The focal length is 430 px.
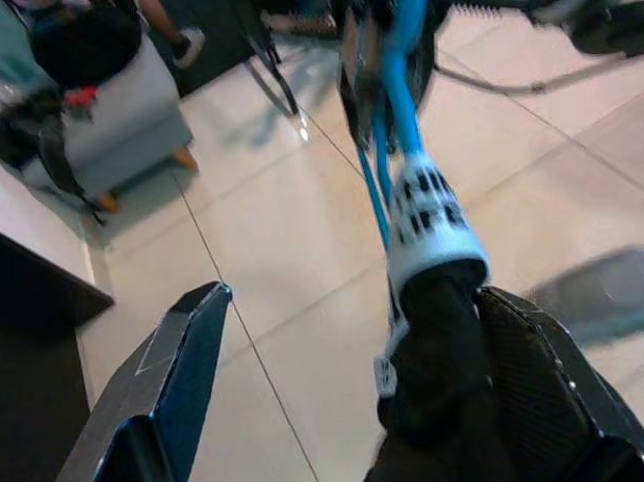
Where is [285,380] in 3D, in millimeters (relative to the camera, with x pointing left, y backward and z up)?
(92, -1074, -354)

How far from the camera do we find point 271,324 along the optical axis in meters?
1.16

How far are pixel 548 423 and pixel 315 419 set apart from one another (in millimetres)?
1017

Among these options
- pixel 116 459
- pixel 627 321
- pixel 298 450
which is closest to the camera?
pixel 116 459

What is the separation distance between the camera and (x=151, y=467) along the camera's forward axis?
0.230ft

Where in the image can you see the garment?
(444, 346)

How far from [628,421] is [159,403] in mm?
76

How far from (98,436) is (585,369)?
8.4cm

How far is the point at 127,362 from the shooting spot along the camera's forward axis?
8.3cm

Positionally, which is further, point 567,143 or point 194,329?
point 567,143

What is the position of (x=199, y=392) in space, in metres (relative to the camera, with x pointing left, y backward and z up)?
(0.024, -0.084, -0.030)

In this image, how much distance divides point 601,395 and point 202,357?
0.239 feet

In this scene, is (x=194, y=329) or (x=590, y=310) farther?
(x=590, y=310)

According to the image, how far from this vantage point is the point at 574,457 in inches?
2.78

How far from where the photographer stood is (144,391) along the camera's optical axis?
0.07 metres

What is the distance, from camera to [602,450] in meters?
0.07

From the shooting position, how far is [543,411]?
80mm

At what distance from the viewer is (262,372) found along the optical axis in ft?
3.60
